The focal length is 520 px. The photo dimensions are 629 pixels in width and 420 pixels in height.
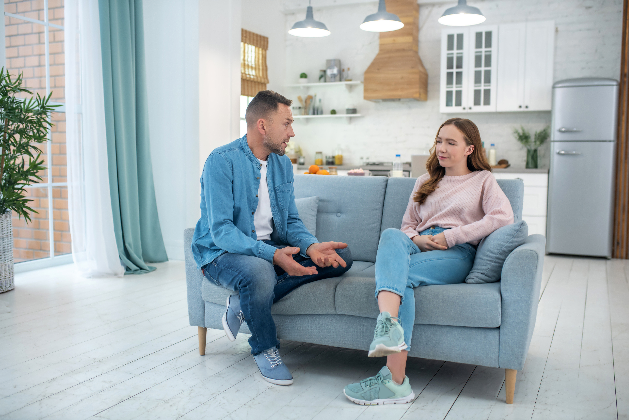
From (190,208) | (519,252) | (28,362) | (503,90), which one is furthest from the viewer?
(503,90)

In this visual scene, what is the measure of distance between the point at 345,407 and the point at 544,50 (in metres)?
4.61

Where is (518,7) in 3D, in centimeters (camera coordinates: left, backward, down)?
(-217, -559, -215)

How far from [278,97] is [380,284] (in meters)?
0.90

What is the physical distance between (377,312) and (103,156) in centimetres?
278

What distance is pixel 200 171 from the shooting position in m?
4.38

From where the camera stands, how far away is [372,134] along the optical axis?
6.43m

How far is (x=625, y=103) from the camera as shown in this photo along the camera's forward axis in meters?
4.86

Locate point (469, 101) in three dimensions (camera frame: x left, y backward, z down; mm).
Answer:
(-1650, -5574, -1151)

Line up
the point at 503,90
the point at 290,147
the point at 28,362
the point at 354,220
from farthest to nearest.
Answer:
the point at 290,147
the point at 503,90
the point at 354,220
the point at 28,362

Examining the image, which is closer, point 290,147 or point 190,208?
point 190,208

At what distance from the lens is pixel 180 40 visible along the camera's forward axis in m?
4.39

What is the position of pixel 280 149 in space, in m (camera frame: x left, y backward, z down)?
(0.14, -2.22, -0.26)

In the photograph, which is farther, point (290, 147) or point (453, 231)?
point (290, 147)

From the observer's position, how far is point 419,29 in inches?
237

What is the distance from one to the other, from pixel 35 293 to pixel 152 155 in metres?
1.63

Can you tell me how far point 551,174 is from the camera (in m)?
5.08

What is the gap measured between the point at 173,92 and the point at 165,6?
0.71 meters

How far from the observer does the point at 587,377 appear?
6.90ft

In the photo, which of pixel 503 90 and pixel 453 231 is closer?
pixel 453 231

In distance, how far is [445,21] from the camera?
394 cm

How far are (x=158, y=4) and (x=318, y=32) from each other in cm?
141

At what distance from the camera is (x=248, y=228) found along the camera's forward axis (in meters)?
2.14
